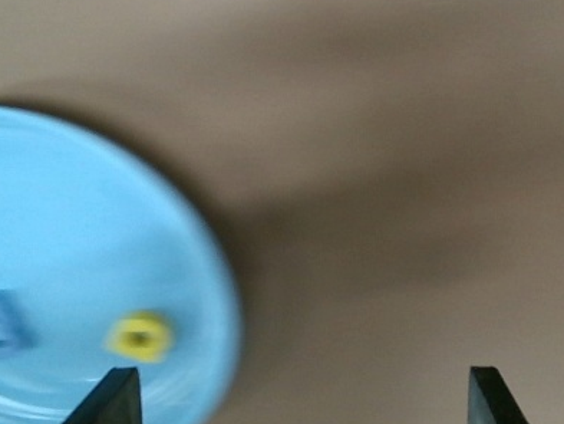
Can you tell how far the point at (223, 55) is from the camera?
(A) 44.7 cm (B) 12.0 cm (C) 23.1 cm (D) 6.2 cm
C
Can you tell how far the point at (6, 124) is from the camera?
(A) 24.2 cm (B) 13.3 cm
A
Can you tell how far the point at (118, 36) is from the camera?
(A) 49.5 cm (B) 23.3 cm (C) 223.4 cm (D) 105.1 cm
B
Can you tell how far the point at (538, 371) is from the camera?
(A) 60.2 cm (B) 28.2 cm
B
